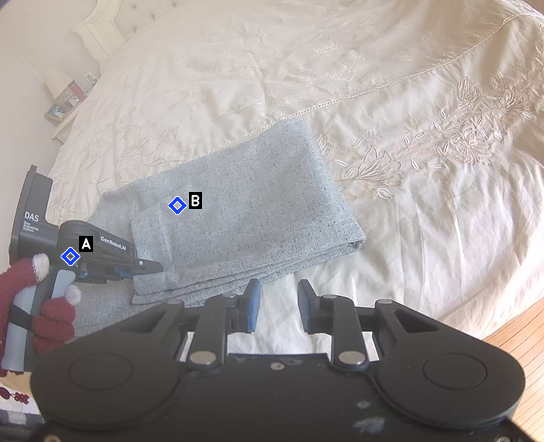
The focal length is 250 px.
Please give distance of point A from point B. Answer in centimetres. approx. 16.5 centimeters
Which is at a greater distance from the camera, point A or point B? point B
